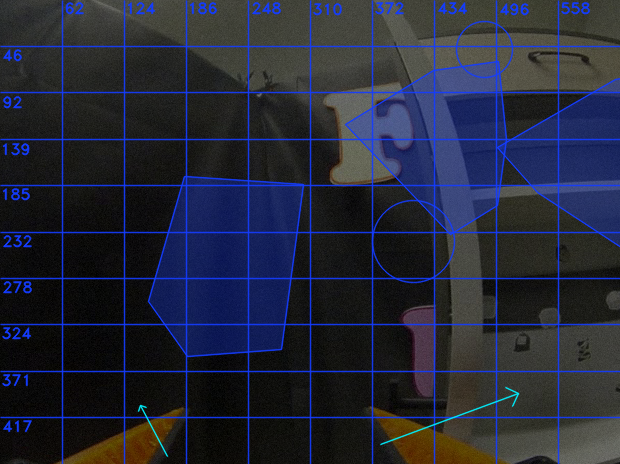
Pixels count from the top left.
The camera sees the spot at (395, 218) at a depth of 25.8 inches.
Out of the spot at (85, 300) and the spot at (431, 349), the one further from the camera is the spot at (431, 349).
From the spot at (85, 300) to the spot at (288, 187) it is 21.7 inches.
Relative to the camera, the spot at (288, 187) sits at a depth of 30.9 inches.
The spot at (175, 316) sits 18.3 inches from the camera.
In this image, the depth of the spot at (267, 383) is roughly 25.7 inches.
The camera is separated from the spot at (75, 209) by 13.0 inches.
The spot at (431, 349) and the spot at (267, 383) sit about 14.3 inches from each other.
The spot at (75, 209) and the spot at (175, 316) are 9.6 inches apart.
